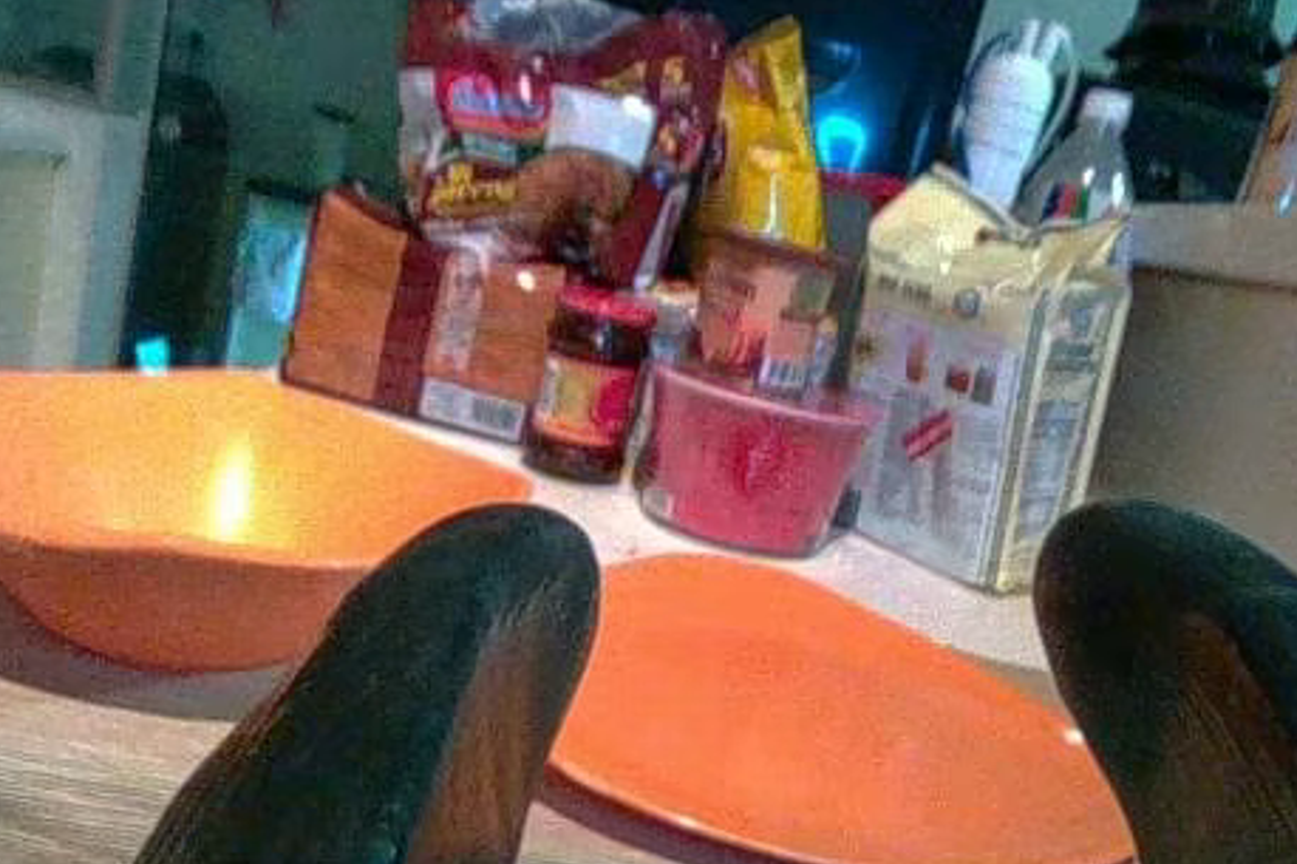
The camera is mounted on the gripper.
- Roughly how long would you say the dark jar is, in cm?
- ~10.6 cm
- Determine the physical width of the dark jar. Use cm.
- ~5.2 cm
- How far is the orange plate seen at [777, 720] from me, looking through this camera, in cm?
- ~38.3 cm
